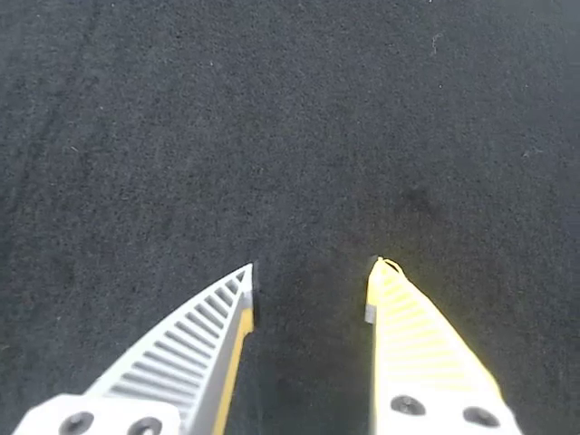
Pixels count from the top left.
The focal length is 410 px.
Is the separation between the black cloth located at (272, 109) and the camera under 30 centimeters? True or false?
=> True
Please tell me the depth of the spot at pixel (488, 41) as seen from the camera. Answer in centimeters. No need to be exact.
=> 23 centimeters
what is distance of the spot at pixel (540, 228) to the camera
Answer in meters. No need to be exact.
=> 0.20 meters
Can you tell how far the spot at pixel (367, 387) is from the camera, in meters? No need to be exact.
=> 0.16 meters
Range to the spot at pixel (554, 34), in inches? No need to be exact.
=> 10 inches
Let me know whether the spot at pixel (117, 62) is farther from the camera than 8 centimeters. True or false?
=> True
